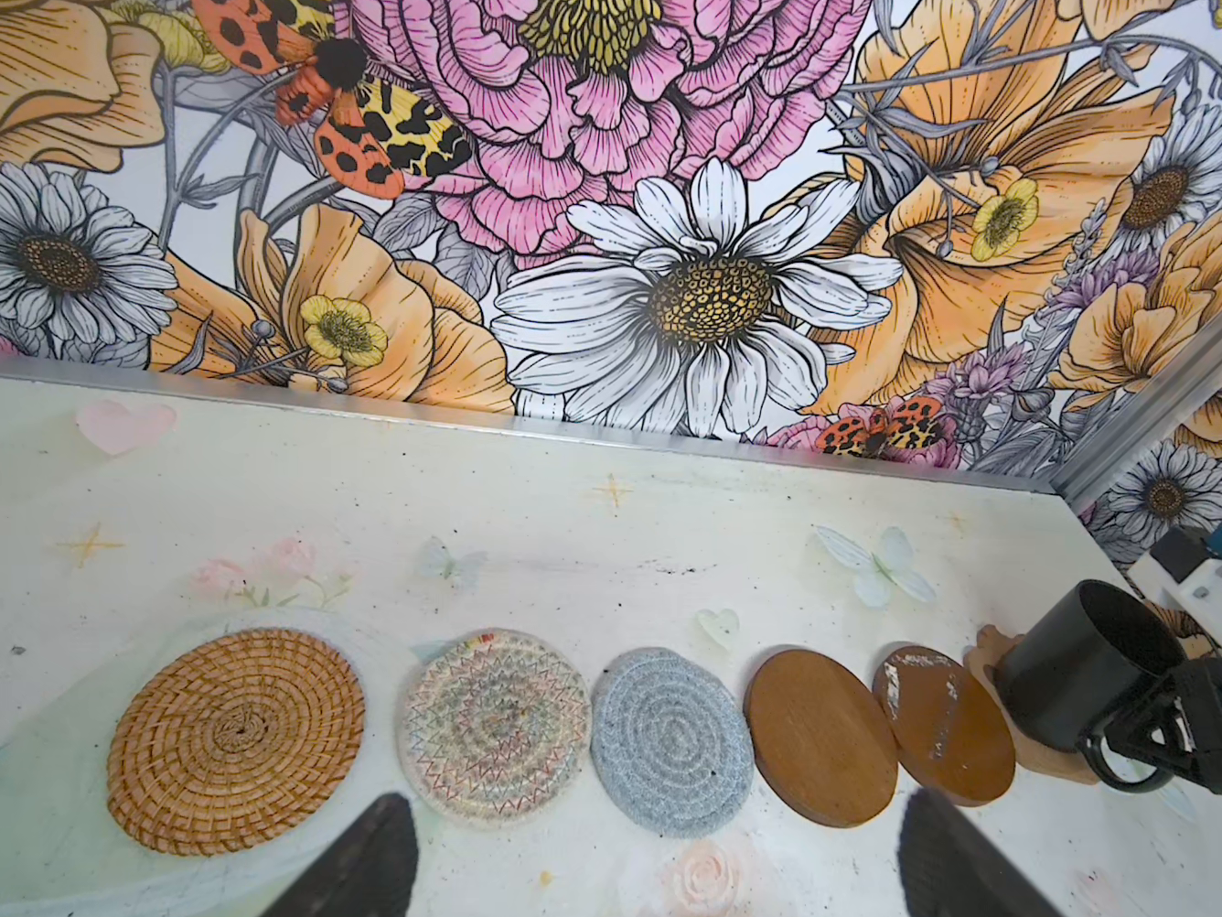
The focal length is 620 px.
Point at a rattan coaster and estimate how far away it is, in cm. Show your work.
Location: (236, 740)
Endpoints: (198, 647), (268, 839)
Size in the image = √((268 − 198)² + (839 − 647)²) = 204 px
Physical size ≈ 10.5 cm
Distance = focal length × physical size / size in the image = 620 × 10.5 / 204 = 31.9 cm
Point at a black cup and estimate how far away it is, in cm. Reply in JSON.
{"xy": [1096, 652], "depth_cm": 42.5}
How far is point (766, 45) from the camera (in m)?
0.396
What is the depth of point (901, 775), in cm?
42.4
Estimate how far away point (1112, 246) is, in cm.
56.4
